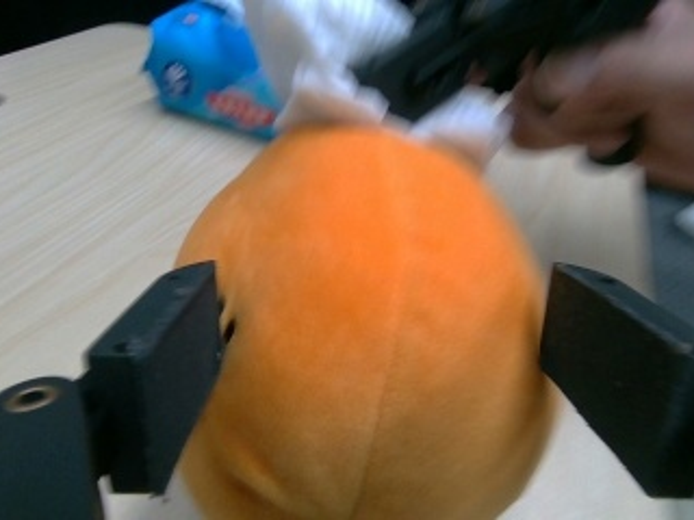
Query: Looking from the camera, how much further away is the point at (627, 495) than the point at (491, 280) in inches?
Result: 3.0 inches
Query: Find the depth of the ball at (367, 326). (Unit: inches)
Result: 3.8 inches
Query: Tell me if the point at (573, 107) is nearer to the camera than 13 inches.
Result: yes
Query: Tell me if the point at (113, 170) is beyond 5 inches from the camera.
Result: yes
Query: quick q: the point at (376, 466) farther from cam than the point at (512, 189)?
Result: no
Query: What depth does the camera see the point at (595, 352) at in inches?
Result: 3.2 inches
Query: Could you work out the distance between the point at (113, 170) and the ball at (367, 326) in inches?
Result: 11.0 inches
